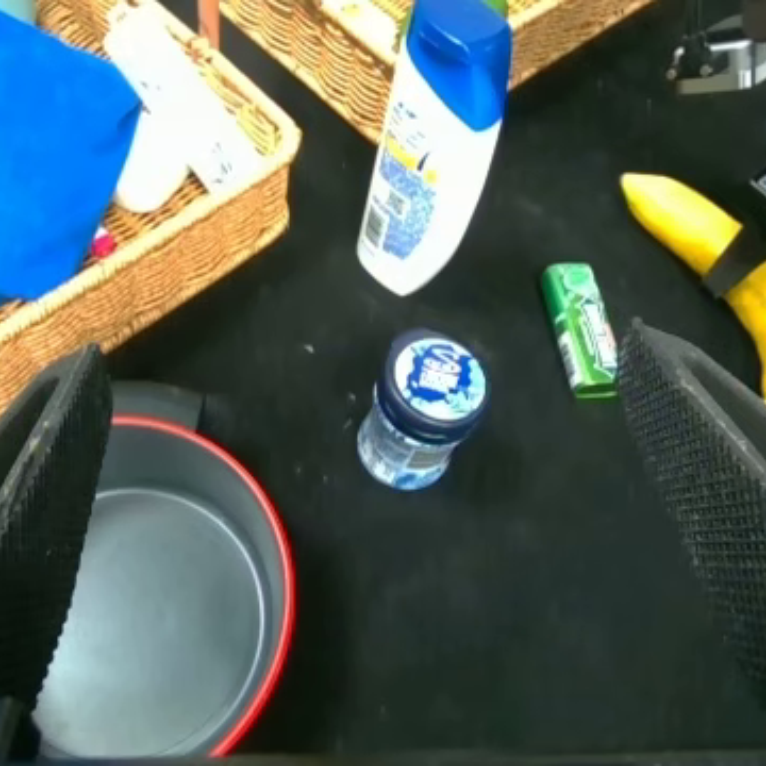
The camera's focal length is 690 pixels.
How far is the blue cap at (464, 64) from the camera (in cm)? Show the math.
Physical size ≈ 3.9 cm
Opposite edges: (415, 64), (509, 64)
Size in pixels = 509 - 415 = 94 px
Distance = focal length × physical size / size in pixels = 690 × 3.9 / 94 = 28.6 cm
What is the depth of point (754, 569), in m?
0.095
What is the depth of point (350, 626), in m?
0.319
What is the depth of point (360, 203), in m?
0.443
